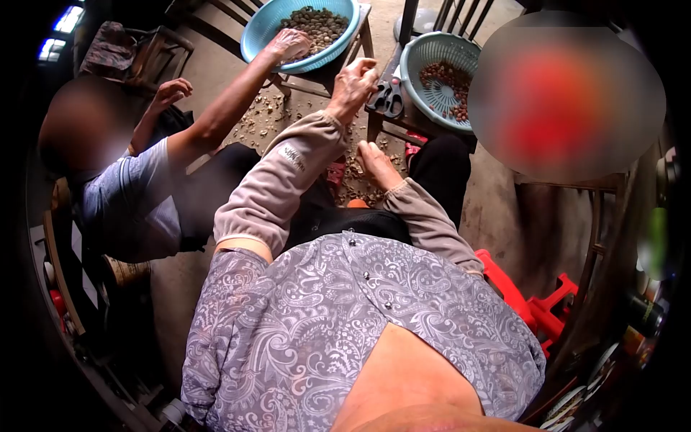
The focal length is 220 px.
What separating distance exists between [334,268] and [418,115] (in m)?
0.454

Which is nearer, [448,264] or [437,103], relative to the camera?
[448,264]

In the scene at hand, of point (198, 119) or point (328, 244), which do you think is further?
point (198, 119)

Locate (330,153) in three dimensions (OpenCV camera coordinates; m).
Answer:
(-0.019, -0.095, 0.357)

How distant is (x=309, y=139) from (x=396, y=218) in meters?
0.219

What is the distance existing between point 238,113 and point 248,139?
0.604m

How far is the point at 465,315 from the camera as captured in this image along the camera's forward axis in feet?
0.689

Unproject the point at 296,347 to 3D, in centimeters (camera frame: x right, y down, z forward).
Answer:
(-4.0, 11.9, 16.7)

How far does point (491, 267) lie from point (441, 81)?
27.26 inches

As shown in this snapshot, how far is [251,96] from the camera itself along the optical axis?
0.398 metres

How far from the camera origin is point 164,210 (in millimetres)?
493

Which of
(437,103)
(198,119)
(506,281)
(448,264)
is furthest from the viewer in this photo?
(506,281)

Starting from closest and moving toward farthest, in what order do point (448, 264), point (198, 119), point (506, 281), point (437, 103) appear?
point (448, 264), point (198, 119), point (437, 103), point (506, 281)

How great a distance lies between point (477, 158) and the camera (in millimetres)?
793

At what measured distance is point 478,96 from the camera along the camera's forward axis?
71.2 centimetres

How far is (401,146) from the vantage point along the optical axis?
33.72 inches

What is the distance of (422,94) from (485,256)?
2.324 ft

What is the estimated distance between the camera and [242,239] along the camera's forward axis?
25.9 centimetres

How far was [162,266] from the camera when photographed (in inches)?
39.64

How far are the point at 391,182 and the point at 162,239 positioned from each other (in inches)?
26.16

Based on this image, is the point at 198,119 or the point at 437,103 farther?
the point at 437,103

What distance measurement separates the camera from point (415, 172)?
1.469 ft

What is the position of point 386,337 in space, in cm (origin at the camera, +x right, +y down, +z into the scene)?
(4.3, 12.4, 19.1)
